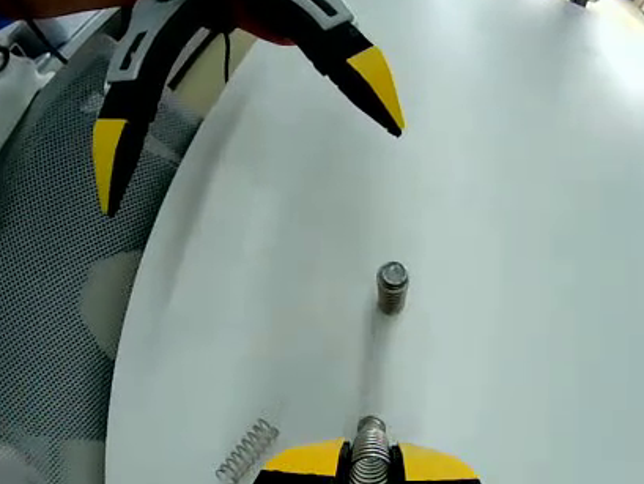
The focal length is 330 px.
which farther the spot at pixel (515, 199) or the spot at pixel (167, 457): The spot at pixel (515, 199).
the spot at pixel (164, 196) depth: 301 mm.
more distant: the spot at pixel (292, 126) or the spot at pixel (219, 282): The spot at pixel (292, 126).
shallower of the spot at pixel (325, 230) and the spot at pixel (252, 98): The spot at pixel (325, 230).
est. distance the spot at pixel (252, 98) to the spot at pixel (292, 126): 66 mm.
